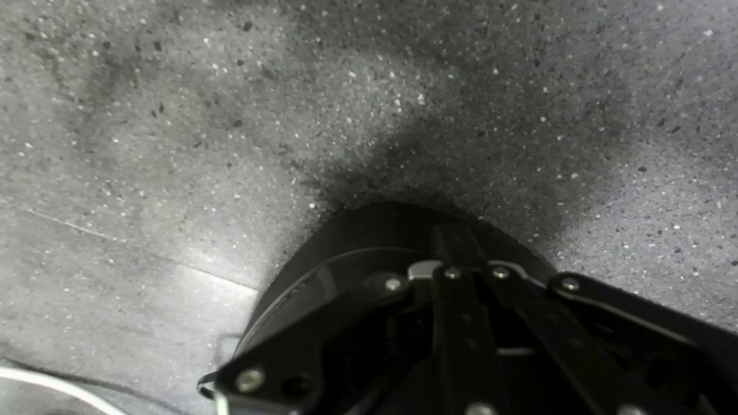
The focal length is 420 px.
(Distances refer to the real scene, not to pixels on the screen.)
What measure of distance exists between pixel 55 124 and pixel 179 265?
104mm

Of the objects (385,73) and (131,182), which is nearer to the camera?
(385,73)

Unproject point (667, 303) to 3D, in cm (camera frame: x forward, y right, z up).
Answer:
(24.7, 17.5, -5.6)

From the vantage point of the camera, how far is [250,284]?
0.27 metres

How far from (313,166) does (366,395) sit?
0.12 meters

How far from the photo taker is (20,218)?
25.7 centimetres

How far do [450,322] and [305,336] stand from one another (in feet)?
0.11

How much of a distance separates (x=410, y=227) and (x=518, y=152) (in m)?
0.06

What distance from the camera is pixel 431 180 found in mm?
207

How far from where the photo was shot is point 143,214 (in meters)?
0.24

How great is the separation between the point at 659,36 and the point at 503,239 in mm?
110

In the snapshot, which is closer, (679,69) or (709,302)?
(679,69)

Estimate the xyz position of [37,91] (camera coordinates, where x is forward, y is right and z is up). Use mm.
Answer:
(196, -151, 53)

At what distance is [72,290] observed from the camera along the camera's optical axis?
302 mm

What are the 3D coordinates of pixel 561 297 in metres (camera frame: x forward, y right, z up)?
(0.114, 0.052, -0.024)

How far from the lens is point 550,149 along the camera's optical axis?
191 mm

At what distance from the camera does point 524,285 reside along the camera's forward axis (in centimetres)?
12.1

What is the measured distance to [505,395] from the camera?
0.07m

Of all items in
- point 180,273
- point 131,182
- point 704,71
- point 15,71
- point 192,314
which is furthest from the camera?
point 192,314

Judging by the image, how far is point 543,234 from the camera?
224 millimetres

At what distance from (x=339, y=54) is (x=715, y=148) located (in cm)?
16.6

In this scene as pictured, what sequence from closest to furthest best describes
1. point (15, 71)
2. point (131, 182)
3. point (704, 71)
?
point (704, 71)
point (15, 71)
point (131, 182)

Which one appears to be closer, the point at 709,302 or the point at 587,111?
the point at 587,111
